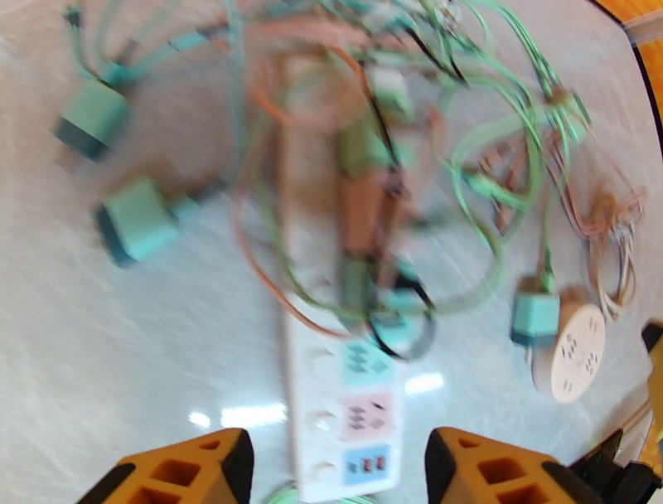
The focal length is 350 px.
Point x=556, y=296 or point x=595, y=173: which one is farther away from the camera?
It's point x=595, y=173.
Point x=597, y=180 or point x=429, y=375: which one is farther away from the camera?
It's point x=597, y=180.
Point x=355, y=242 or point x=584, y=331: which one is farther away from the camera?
It's point x=584, y=331.
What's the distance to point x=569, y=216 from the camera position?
Roughly 284mm.
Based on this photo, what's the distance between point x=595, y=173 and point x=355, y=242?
The distance is about 321mm.
